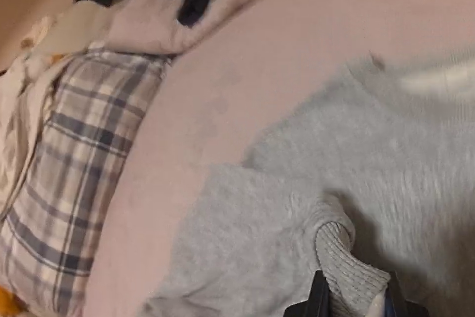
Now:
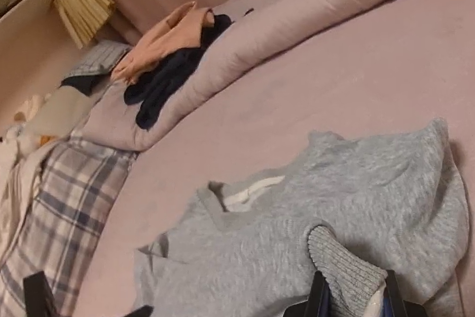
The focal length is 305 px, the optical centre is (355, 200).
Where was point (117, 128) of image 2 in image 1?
[150, 28]
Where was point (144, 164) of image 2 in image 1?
[188, 64]
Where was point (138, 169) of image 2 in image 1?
[179, 71]
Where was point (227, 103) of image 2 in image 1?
out of view
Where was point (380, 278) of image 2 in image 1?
moved
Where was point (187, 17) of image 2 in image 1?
out of view
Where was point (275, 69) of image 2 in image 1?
out of view
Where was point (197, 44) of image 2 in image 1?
out of view
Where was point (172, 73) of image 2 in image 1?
out of view
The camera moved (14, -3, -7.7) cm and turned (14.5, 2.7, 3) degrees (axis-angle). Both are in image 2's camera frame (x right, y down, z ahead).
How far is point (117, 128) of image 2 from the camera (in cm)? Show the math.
Same point in image 1: (150, 28)
Lens distortion: too large to triangulate
Estimated depth ≈ 60.9 cm
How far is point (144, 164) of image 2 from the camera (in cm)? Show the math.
Same point in image 1: (188, 64)
Lens distortion: too large to triangulate
Estimated depth ≈ 58.4 cm
